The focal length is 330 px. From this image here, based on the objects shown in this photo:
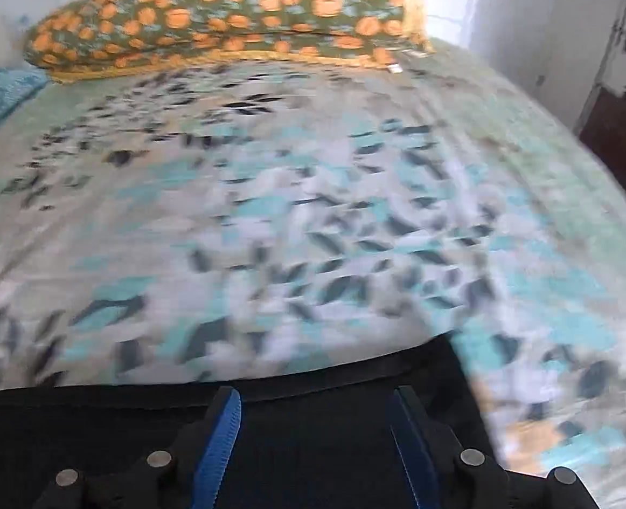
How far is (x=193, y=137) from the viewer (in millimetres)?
365

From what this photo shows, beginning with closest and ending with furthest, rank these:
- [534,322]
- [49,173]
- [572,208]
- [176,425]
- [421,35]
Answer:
[176,425] → [534,322] → [572,208] → [49,173] → [421,35]

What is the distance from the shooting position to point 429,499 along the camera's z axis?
0.197 feet

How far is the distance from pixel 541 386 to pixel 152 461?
0.224m

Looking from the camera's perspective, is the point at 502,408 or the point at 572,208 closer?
the point at 502,408

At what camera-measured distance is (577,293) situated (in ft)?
0.726

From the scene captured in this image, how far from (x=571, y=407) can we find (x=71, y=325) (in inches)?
14.39

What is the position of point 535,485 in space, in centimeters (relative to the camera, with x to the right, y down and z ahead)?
(5.8, 5.6, 5.5)

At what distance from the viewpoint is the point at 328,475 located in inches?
5.51

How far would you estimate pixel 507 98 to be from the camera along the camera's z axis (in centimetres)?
55.2

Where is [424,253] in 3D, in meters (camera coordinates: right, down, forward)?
(0.084, -0.003, 0.243)

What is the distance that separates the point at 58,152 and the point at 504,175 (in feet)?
2.035

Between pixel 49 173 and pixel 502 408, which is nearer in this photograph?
pixel 502 408

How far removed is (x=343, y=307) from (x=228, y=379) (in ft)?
0.278

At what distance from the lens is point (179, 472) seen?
0.061 meters

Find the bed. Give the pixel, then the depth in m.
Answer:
[307, 240], 0.249 m

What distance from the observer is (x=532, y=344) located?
190 millimetres

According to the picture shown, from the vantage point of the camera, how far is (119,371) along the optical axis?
0.573ft

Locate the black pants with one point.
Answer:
[37, 455]
